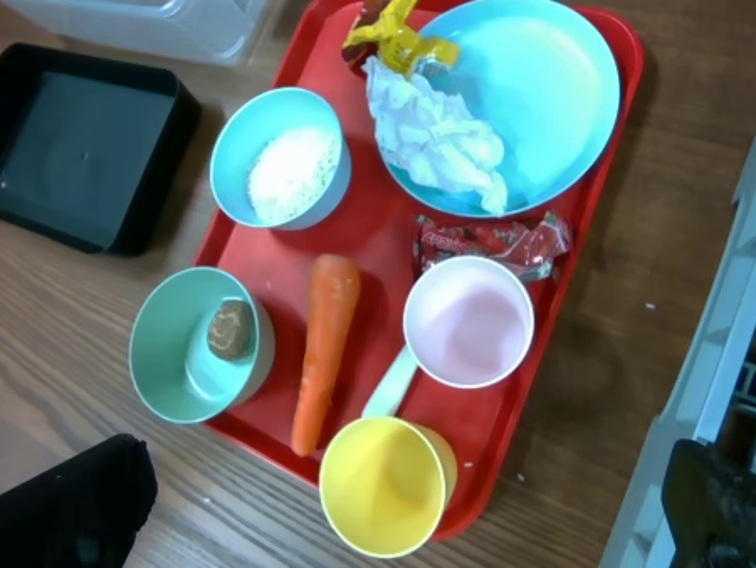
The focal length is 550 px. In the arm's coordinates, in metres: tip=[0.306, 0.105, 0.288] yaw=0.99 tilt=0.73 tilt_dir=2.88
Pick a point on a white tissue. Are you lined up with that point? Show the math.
White tissue: pixel (439, 145)
Going straight down, the gripper lands at: (523, 423)
Error right in the image ≈ -0.049 m
Error up in the image ≈ 0.201 m
Image right, in the arm's axes = (cos(yaw), sin(yaw)) = (cos(0.99), sin(0.99)) = (0.549, 0.836)
Image up, in the arm's axes = (-sin(yaw), cos(yaw)) = (-0.836, 0.549)
Move = error right × image right + error up × image up = -0.049 × (0.549, 0.836) + 0.201 × (-0.836, 0.549) = (-0.195, 0.069) m
Target = tip + move = (0.306, 0.105) + (-0.195, 0.069) = (0.111, 0.174) m
Distance to move = √((-0.195)² + 0.069²) = 0.207 m
Lined up (within 0.02 m)? 0.207 ≥ 0.02, so no
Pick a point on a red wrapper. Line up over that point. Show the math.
Red wrapper: pixel (521, 247)
Going straight down, the gripper lands at: (523, 423)
Error right in the image ≈ 0.007 m
Error up in the image ≈ 0.115 m
Image right, in the arm's axes = (cos(yaw), sin(yaw)) = (cos(0.99), sin(0.99)) = (0.549, 0.836)
Image up, in the arm's axes = (-sin(yaw), cos(yaw)) = (-0.836, 0.549)
Move = error right × image right + error up × image up = 0.007 × (0.549, 0.836) + 0.115 × (-0.836, 0.549) = (-0.092, 0.069) m
Target = tip + move = (0.306, 0.105) + (-0.092, 0.069) = (0.214, 0.174) m
Distance to move = √((-0.092)² + 0.069²) = 0.115 m
Lined up already (within 0.02 m)? 0.115 ≥ 0.02, so no
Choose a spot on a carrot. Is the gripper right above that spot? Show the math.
Carrot: pixel (335, 274)
Going straight down, the gripper lands at: (523, 423)
Error right in the image ≈ -0.127 m
Error up in the image ≈ 0.104 m
Image right, in the arm's axes = (cos(yaw), sin(yaw)) = (cos(0.99), sin(0.99)) = (0.549, 0.836)
Image up, in the arm's axes = (-sin(yaw), cos(yaw)) = (-0.836, 0.549)
Move = error right × image right + error up × image up = -0.127 × (0.549, 0.836) + 0.104 × (-0.836, 0.549) = (-0.157, -0.049) m
Target = tip + move = (0.306, 0.105) + (-0.157, -0.049) = (0.149, 0.056) m
Distance to move = √((-0.157)² + (-0.049)²) = 0.164 m
Lined up (within 0.02 m)? 0.164 ≥ 0.02, so no
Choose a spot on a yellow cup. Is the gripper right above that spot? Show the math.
Yellow cup: pixel (387, 474)
Going straight down, the gripper lands at: (523, 423)
Error right in the image ≈ -0.092 m
Error up in the image ≈ -0.035 m
Image right, in the arm's axes = (cos(yaw), sin(yaw)) = (cos(0.99), sin(0.99)) = (0.549, 0.836)
Image up, in the arm's axes = (-sin(yaw), cos(yaw)) = (-0.836, 0.549)
Move = error right × image right + error up × image up = -0.092 × (0.549, 0.836) + (-0.035) × (-0.836, 0.549) = (-0.021, -0.096) m
Target = tip + move = (0.306, 0.105) + (-0.021, -0.096) = (0.285, 0.009) m
Distance to move = √((-0.021)² + (-0.096)²) = 0.098 m
Lined up (within 0.02 m)? 0.098 ≥ 0.02, so no
